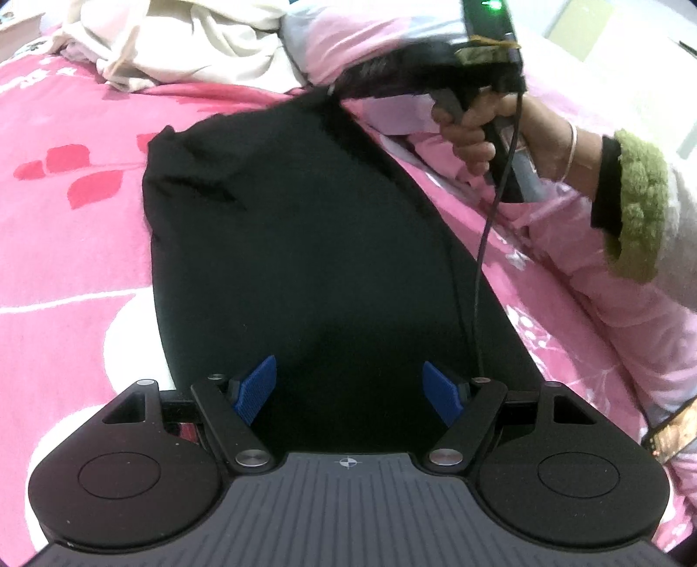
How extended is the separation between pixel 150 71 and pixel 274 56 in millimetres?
223

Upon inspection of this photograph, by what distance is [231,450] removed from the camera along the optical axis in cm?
6.3

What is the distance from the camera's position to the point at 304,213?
0.21 m

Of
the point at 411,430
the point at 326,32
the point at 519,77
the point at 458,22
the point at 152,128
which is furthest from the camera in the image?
the point at 326,32

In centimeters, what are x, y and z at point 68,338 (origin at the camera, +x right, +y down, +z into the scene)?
(-13.5, 2.5, 11.4)

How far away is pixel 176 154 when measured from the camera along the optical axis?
0.705 ft

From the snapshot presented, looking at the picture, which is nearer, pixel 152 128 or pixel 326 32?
pixel 152 128

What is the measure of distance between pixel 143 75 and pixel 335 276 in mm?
393

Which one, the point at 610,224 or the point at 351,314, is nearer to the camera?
the point at 351,314

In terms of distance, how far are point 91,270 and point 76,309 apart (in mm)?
27

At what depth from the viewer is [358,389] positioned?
5.90 inches

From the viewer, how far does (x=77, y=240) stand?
14.9 cm

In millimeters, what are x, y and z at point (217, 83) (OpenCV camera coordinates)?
(-171, -266, 347)

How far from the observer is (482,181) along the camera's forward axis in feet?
1.29

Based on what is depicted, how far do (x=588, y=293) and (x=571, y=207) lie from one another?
0.390ft

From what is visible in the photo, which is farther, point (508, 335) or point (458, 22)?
point (458, 22)

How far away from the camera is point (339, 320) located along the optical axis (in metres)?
0.17

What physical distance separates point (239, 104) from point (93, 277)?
0.998ft

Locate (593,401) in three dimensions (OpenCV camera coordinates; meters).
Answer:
(0.247, 0.114, 0.244)

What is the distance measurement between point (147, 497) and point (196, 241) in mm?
150

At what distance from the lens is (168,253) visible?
0.16 m

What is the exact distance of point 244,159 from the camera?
23.1 cm

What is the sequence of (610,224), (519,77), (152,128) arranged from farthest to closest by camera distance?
(152,128)
(610,224)
(519,77)
